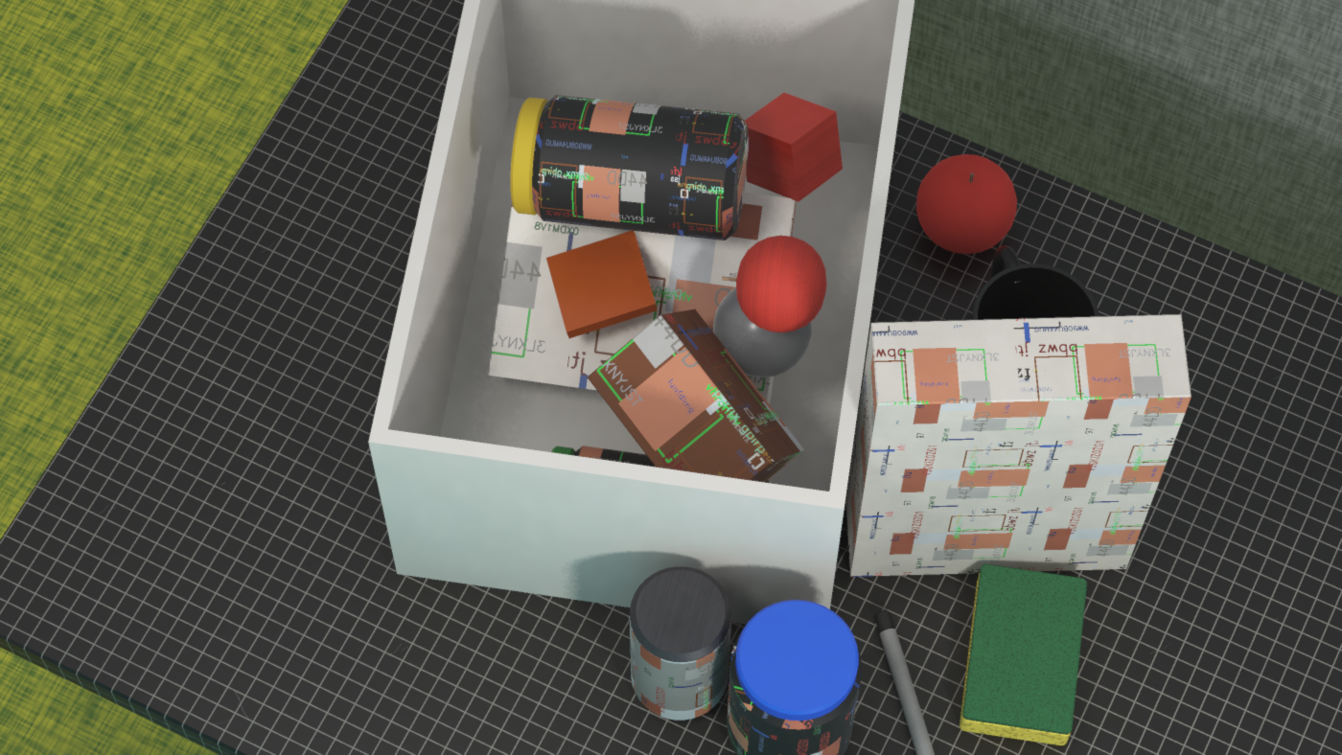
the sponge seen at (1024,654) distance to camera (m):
1.98
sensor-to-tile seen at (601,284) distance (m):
2.01
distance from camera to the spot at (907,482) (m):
1.89
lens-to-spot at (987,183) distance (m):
2.10
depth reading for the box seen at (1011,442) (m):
1.84
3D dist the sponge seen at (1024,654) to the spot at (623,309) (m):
0.36
